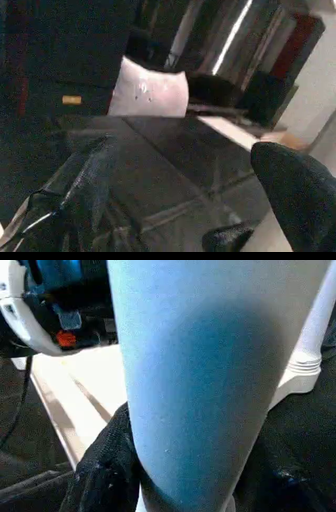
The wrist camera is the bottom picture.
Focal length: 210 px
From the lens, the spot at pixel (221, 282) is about 1.3 inches away.
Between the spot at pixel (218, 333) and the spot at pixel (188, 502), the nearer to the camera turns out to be the spot at pixel (218, 333).
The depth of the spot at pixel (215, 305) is 1.4 inches.
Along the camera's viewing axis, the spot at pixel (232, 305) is 1.4 inches out.
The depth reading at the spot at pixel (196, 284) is 1.4 inches.
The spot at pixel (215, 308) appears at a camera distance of 1.4 inches.
